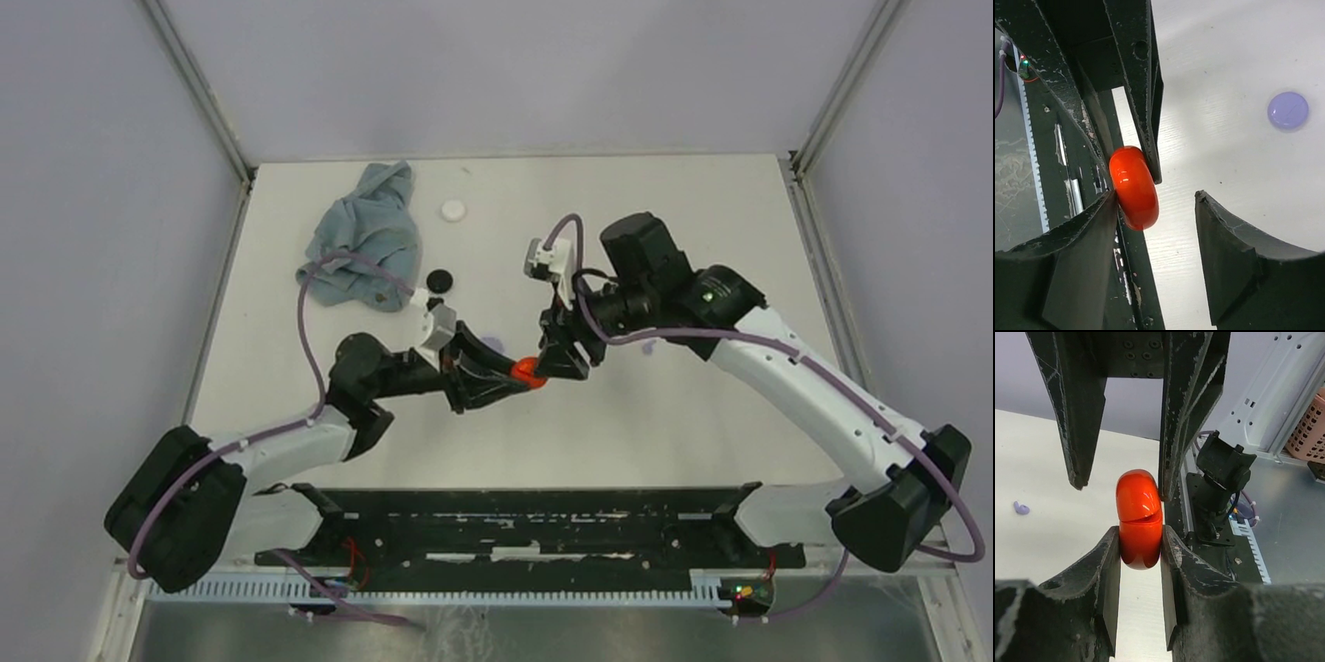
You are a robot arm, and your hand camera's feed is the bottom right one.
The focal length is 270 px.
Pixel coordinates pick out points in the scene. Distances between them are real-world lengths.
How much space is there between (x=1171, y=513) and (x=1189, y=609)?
0.46 metres

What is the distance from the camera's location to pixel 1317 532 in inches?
22.42

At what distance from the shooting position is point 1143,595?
0.36 meters

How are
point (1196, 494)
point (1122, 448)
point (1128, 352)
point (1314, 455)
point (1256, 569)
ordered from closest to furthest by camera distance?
point (1128, 352), point (1256, 569), point (1196, 494), point (1122, 448), point (1314, 455)

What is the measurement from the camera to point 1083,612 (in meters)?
0.05

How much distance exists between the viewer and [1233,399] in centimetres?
72.7

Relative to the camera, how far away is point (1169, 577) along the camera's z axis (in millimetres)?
97

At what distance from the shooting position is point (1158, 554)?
0.13 meters

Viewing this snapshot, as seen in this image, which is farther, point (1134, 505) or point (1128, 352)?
point (1128, 352)

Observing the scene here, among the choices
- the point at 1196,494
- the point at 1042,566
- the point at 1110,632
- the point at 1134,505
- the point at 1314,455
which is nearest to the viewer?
the point at 1110,632

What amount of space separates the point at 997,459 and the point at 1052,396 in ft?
1.49

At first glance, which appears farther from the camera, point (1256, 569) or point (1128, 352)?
point (1256, 569)

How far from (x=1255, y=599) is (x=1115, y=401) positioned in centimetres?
73.6

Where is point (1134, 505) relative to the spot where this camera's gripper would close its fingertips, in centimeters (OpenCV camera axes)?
(-0.1, -1.5, -2.9)

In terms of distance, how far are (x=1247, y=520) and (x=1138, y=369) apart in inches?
17.24

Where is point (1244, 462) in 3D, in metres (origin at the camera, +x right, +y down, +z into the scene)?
(0.133, -0.055, 0.433)

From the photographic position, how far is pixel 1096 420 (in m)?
0.15

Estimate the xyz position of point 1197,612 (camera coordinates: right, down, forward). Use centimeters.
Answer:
(0.7, 2.2, 5.1)

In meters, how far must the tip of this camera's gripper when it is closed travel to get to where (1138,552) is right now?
0.03

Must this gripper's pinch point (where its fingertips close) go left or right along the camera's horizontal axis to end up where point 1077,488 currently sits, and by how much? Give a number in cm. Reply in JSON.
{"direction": "left", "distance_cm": 3.3}

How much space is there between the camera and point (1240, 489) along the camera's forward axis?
0.47 metres

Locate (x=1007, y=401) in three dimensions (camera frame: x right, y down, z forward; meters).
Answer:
(-0.414, -0.258, 0.696)

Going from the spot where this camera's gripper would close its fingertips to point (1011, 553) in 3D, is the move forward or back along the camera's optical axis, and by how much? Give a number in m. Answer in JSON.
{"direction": "forward", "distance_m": 0.208}

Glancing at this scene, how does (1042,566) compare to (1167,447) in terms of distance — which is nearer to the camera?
(1167,447)

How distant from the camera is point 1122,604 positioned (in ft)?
1.14

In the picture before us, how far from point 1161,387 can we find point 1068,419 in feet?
2.02

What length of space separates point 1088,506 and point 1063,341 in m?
0.37
